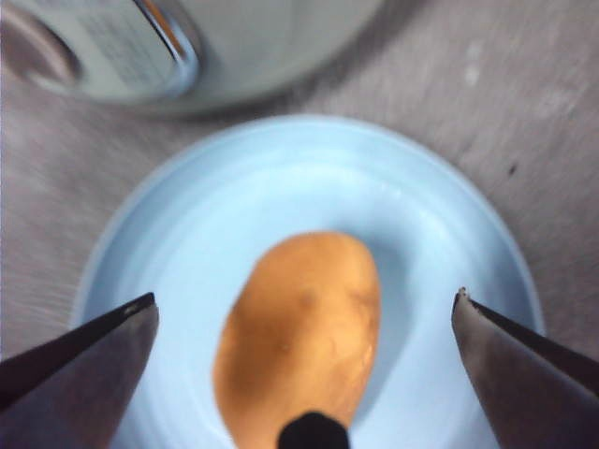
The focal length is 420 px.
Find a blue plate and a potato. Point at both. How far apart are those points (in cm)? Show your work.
Blue plate: at (265, 181), depth ≈ 21.6 cm
Potato: at (298, 345), depth ≈ 14.5 cm
Offset across the image ≈ 6.6 cm
Depth offset = 21.6 - 14.5 = 7.1 cm
Straight-line distance = sqrt(offset across the image^2 + depth offset^2) = sqrt(6.6^2 + 7.1^2) = 9.7 cm
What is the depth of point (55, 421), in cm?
8.4
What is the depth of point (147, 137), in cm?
24.2
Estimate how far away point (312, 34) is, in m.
0.186
